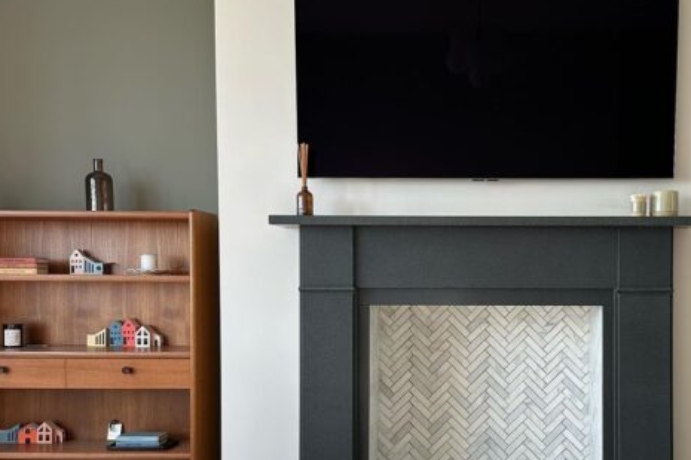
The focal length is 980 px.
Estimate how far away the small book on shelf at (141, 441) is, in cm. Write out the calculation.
Edge pixels: (107, 441), (175, 441)
True size ~ 25.5 cm
Size in pixels = 175 - 107 = 68 px
Distance from the camera = focal length * true size / size in pixels = 980 * 25.5 / 68 = 367.5 cm
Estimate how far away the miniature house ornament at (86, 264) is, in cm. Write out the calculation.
Edge pixels: (68, 264), (105, 265)
True size ~ 14.2 cm
Size in pixels = sqrt((105 - 68)**2 + (265 - 264)**2) = 37 px
Distance from the camera = focal length * true size / size in pixels = 980 * 14.2 / 37 = 376.1 cm
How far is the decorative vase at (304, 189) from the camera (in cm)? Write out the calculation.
Edge pixels: (305, 142), (304, 216)
True size ~ 25.7 cm
Size in pixels = sqrt((305 - 304)**2 + (216 - 142)**2) = 74 px
Distance from the camera = focal length * true size / size in pixels = 980 * 25.7 / 74 = 340.4 cm
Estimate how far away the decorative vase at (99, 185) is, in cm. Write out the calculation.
Edge pixels: (98, 158), (98, 212)
True size ~ 20.5 cm
Size in pixels = 212 - 158 = 54 px
Distance from the camera = focal length * true size / size in pixels = 980 * 20.5 / 54 = 372.0 cm
